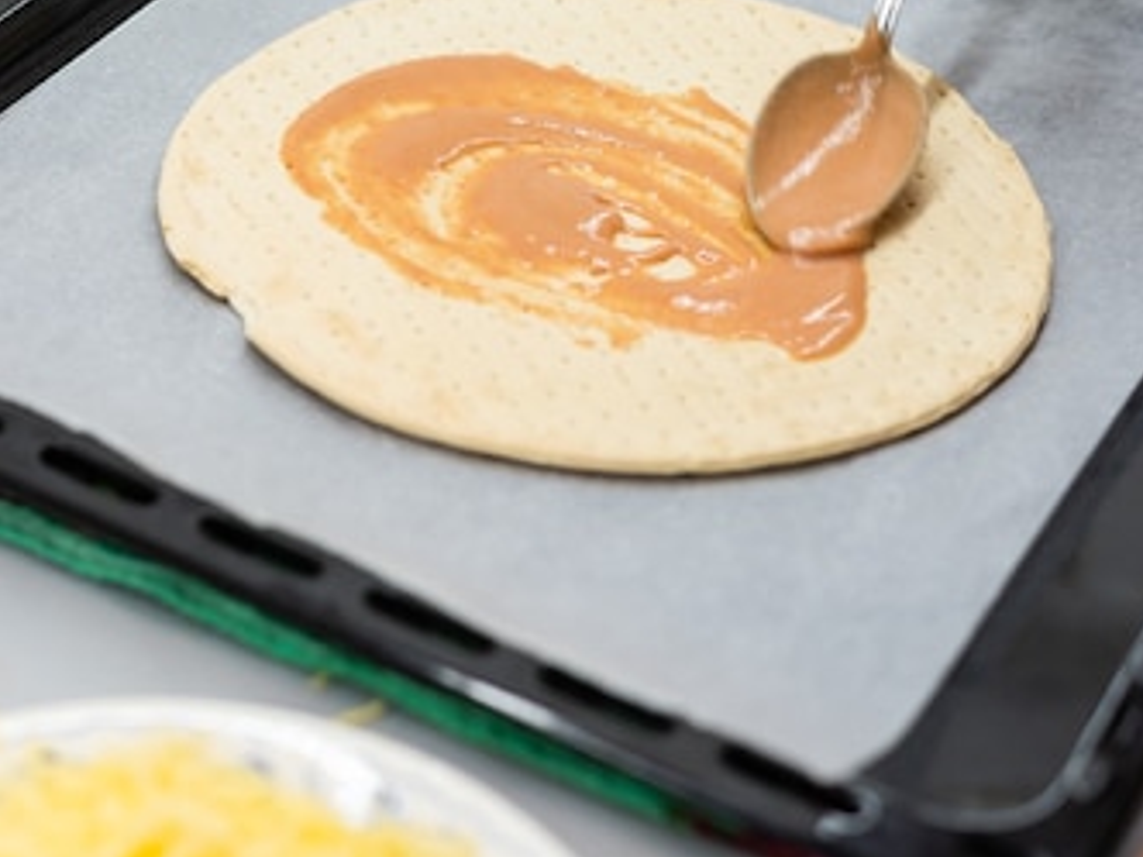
What is the distance between the camera and the round flatbread (millimeters)? Return JSON.
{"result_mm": 1064}
Using depth, how far is the round flatbread located at (x=545, y=359) from the metal spoon located at (x=865, y=87) (millimeters)? Return JSON.
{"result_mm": 153}
From the camera, how far is pixel (x=511, y=252) (millimeters)? Return JSON.
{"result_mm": 1106}
Can you tell how far pixel (x=580, y=445) is from the camera (millimeters)? Return JSON.
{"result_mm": 1033}
I'd like to know the distance between pixel (x=580, y=445) and pixel (x=163, y=665). I need it in millimeters. Return JSON.
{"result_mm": 129}
Say the depth of the metal spoon located at (x=865, y=87). I need it in millimeters. Return JSON.
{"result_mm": 1151}
